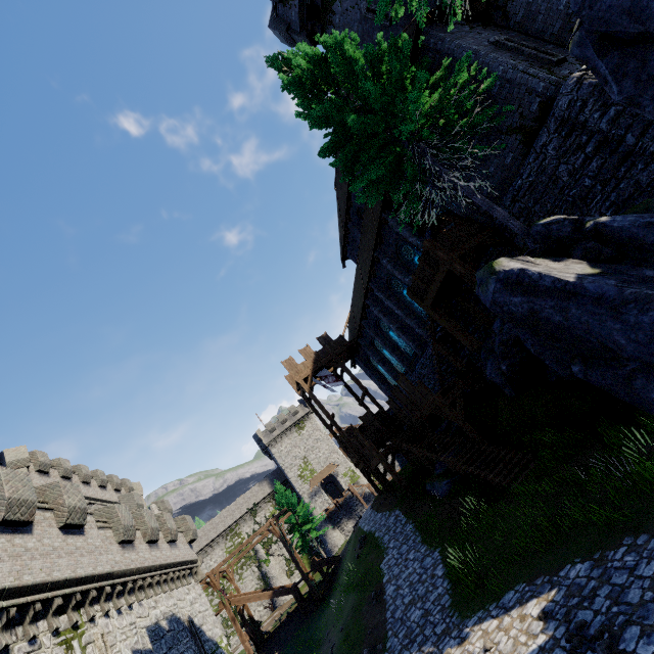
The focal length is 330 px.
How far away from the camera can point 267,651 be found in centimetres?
2741

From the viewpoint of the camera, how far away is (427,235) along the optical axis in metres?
17.1

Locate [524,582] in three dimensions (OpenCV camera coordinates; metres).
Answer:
(4.89, 6.33, 8.09)

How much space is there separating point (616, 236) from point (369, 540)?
19.8 meters

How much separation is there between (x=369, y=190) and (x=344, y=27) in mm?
12978

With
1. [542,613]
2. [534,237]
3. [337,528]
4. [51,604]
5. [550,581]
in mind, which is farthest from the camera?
[337,528]

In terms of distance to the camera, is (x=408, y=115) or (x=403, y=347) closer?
(x=408, y=115)

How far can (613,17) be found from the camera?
653 cm

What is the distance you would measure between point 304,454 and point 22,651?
49996mm

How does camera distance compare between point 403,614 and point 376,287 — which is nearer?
point 403,614

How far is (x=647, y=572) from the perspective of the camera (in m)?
5.61

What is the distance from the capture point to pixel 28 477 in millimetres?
11828

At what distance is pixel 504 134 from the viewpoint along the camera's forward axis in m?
11.8

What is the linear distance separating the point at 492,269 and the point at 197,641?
23809 mm

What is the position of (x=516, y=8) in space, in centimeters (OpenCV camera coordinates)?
(697, -1170, 1202)

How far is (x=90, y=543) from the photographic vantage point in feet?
45.2

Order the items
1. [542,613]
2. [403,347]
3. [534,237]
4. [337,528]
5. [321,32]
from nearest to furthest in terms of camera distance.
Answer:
[542,613] < [534,237] < [321,32] < [403,347] < [337,528]

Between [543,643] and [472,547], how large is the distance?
19.4ft

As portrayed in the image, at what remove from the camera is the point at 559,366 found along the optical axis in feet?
42.4

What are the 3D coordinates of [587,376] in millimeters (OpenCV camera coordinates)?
(7040, 1342, 8852)

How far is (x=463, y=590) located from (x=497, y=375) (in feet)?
28.6

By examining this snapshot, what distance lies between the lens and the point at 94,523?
14.9 meters

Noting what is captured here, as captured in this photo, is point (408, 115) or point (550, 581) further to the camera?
point (408, 115)
